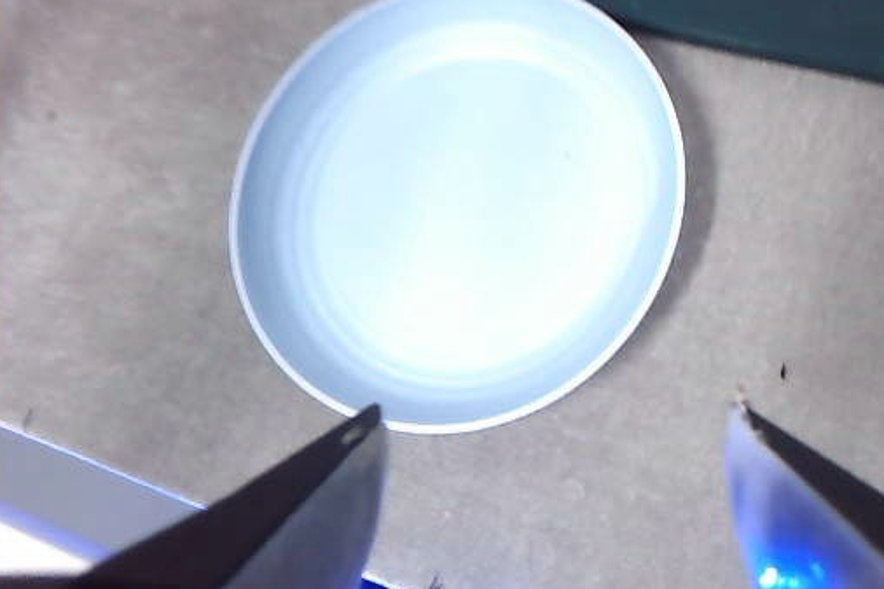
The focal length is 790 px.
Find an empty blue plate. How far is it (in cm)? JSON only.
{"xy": [455, 198], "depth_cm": 35.9}
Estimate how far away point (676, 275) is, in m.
0.328
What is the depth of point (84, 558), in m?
0.359
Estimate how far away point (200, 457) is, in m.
0.359
